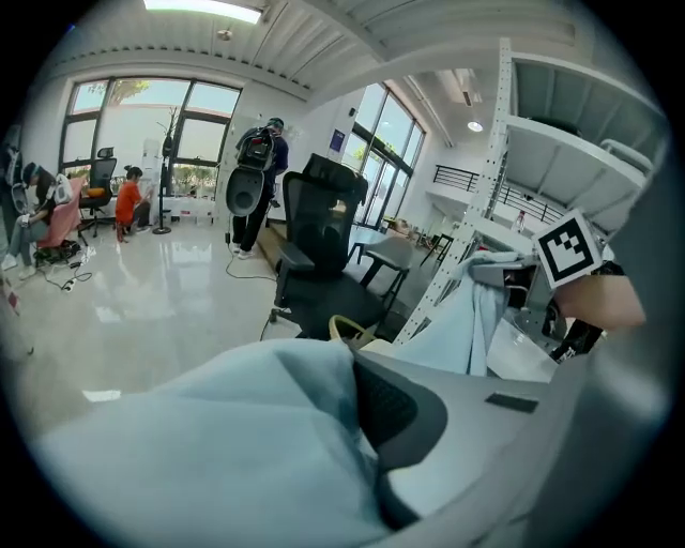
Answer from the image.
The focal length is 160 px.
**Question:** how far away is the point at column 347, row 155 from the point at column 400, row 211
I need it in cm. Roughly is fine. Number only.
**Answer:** 315

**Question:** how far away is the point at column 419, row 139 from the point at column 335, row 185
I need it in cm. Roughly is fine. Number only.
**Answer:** 635

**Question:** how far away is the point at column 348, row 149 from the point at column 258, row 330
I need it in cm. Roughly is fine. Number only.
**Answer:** 422

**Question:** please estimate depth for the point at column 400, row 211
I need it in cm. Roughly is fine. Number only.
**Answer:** 575

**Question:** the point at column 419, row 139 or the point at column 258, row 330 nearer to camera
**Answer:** point at column 258, row 330

